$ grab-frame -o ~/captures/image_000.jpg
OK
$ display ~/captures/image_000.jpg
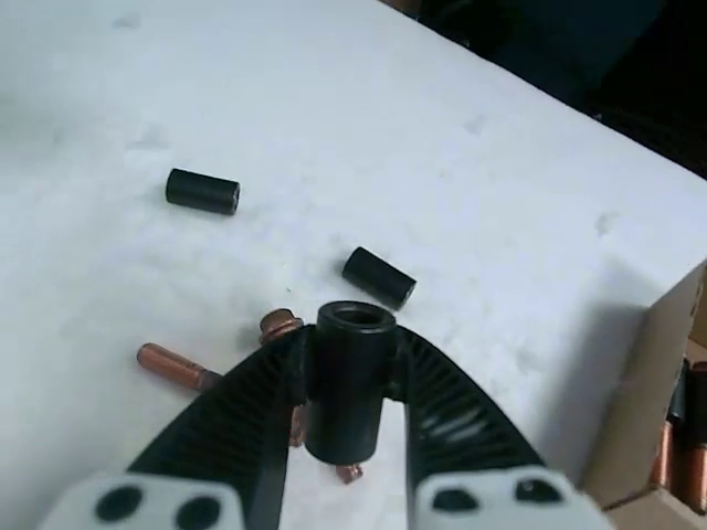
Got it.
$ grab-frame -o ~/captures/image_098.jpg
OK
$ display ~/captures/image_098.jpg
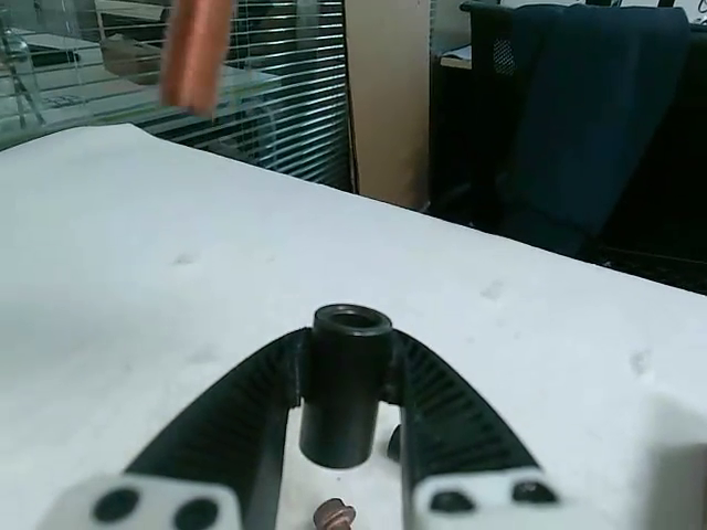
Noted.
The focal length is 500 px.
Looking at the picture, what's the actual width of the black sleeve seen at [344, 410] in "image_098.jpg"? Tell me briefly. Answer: To grasp the black sleeve seen at [344, 410] in "image_098.jpg", the gripper must open about 2.0 cm.
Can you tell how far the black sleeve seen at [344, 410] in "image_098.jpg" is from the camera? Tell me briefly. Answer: The distance between the lens and the black sleeve seen at [344, 410] in "image_098.jpg" is 11.8 cm.
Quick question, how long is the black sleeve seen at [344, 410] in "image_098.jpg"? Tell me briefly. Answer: The longest visible dimension of the black sleeve seen at [344, 410] in "image_098.jpg" is 4.1 cm.
